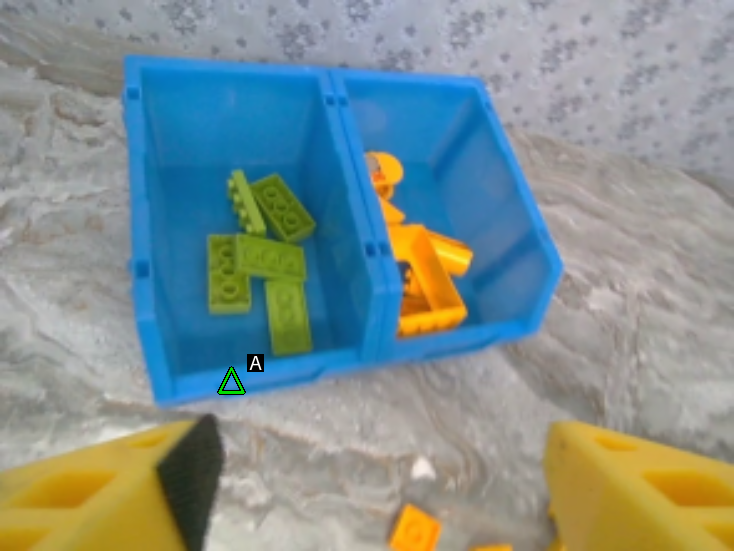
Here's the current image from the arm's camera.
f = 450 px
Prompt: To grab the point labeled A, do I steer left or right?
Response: left

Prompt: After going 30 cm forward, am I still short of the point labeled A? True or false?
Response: false

